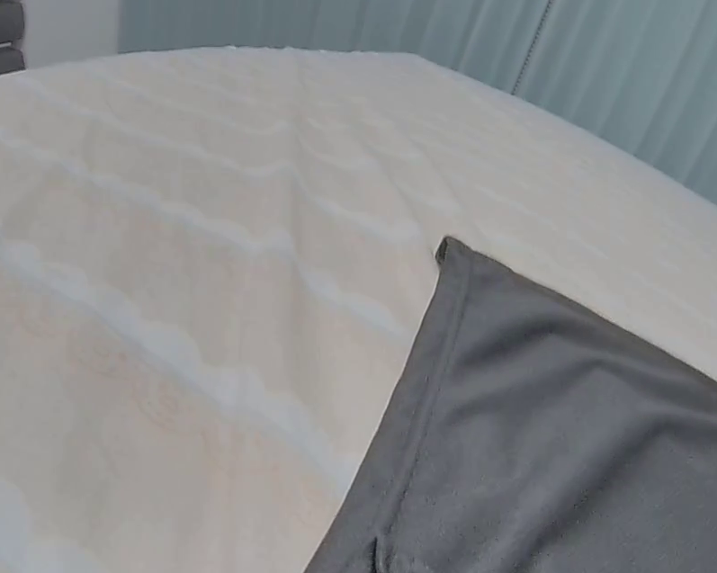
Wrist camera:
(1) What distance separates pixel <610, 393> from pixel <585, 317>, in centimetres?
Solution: Just about 5.8 centimetres.
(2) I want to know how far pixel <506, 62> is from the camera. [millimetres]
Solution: Maybe 1365 millimetres.
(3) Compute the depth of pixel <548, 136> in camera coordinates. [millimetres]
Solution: The camera is 751 millimetres from pixel <548, 136>.
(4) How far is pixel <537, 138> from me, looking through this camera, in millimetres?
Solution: It's 693 millimetres away.
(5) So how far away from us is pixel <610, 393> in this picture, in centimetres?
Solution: I'd estimate 19.1 centimetres.
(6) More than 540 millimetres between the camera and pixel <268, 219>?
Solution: No
